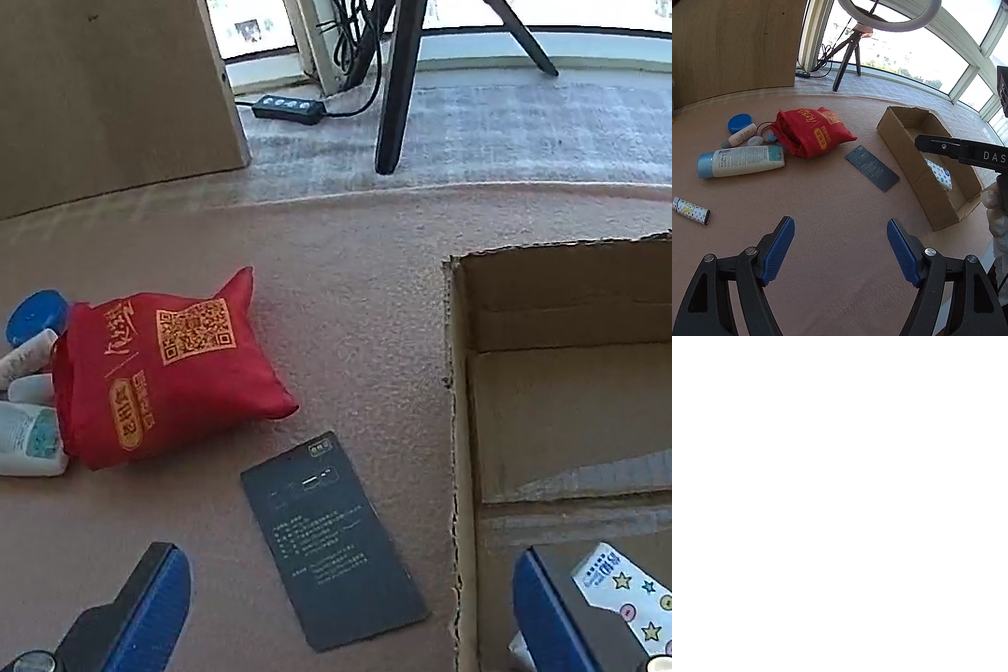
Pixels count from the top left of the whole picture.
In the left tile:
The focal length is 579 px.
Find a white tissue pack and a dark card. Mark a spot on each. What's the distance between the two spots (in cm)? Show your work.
White tissue pack: pixel (664, 614), depth ≈ 16.8 cm
Dark card: pixel (331, 540), depth ≈ 24.6 cm
Difference across the image ≈ 11.7 cm
Depth difference = 24.6 - 16.8 = 7.8 cm
Total distance = sqrt(difference across the image^2 + depth difference^2) = sqrt(11.7^2 + 7.8^2) = 14.1 cm
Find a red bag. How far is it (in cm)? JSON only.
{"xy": [160, 380], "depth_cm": 25.4}
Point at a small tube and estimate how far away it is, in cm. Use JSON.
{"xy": [23, 358], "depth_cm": 33.0}
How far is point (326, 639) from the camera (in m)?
0.223
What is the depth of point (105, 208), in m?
0.434
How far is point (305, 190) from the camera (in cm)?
38.3
